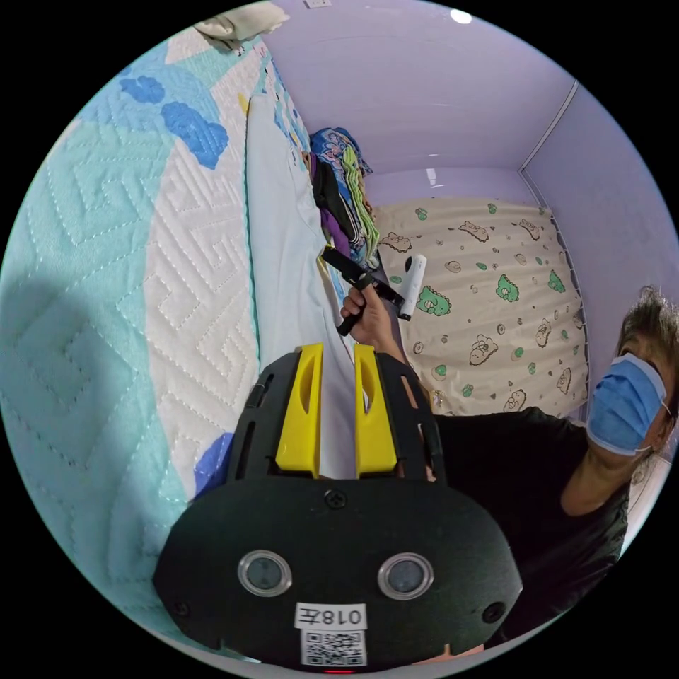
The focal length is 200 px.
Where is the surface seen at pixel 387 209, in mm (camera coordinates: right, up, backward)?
(403, 1202, -1498)

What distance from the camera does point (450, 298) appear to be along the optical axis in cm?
142.0

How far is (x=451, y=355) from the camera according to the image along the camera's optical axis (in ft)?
4.82

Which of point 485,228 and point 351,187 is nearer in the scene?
point 351,187

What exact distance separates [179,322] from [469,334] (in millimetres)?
1746

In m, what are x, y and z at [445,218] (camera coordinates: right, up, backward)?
(0.922, 1.119, -1.408)

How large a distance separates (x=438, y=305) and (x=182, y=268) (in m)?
1.63

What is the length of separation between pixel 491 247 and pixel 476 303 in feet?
1.89

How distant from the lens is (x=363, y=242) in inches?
41.74

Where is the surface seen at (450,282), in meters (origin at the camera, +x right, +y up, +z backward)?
(0.871, 0.502, -1.405)

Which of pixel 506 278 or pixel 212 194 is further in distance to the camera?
pixel 506 278

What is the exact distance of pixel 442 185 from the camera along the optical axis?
56.48 inches

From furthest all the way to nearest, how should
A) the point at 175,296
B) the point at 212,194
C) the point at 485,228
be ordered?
1. the point at 485,228
2. the point at 212,194
3. the point at 175,296

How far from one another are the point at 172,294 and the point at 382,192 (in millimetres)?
2081

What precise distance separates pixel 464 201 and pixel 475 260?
654mm

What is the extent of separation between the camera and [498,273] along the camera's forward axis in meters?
1.33

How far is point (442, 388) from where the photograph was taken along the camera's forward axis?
1.48m

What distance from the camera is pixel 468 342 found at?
1.43 metres

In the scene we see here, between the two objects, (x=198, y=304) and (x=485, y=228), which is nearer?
(x=198, y=304)

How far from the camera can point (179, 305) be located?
7.9 cm

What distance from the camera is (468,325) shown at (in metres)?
1.42

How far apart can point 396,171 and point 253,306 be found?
2288 millimetres

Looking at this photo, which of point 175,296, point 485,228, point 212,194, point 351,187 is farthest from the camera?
point 485,228
